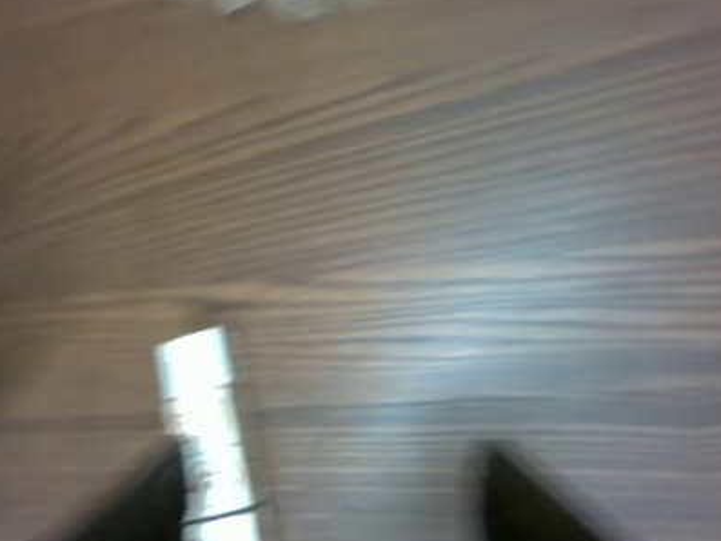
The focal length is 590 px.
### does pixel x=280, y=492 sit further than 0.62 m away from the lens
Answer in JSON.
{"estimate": false}

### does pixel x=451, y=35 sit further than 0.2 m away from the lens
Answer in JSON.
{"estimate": true}

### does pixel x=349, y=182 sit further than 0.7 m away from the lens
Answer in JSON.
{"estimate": false}

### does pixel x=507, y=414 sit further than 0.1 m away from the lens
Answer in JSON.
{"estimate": true}

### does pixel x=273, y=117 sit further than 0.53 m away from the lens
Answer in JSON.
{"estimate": false}

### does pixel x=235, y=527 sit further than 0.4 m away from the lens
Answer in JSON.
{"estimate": false}

